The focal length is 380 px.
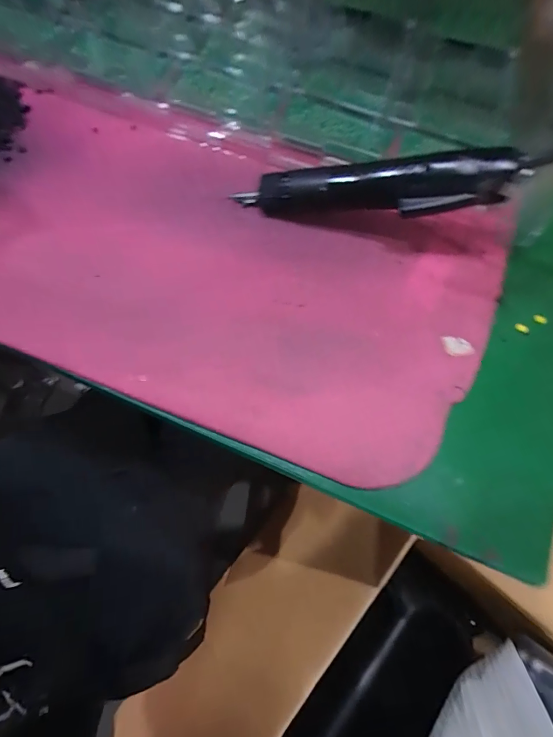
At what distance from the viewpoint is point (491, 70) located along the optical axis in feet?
1.31

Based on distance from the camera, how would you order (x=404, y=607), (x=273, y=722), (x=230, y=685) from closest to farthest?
1. (x=273, y=722)
2. (x=230, y=685)
3. (x=404, y=607)

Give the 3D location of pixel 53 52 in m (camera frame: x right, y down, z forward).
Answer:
(-0.225, -0.319, 0.381)

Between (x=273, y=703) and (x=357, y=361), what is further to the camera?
(x=273, y=703)

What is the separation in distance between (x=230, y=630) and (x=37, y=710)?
13.83 inches

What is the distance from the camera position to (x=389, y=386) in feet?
0.94

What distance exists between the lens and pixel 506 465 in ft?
0.93

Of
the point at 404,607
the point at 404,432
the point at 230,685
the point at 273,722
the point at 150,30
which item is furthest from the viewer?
the point at 404,607

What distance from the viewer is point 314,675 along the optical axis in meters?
0.47

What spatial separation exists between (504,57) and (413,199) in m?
0.28

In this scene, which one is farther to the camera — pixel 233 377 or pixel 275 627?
pixel 275 627

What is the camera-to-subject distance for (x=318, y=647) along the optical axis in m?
0.48

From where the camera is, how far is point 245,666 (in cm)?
51.9

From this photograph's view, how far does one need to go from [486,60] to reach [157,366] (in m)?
0.47

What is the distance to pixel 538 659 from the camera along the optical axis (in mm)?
430

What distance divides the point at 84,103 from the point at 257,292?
276 mm

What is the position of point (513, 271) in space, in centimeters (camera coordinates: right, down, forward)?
(21.3, -8.8, 33.6)

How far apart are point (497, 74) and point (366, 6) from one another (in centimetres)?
17.3

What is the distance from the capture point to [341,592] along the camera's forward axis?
1.669ft

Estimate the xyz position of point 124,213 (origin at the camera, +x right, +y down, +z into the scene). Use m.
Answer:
(-0.143, -0.146, 0.355)

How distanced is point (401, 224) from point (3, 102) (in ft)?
1.31

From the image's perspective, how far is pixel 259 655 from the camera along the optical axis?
1.702 feet

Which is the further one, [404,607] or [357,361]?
[404,607]
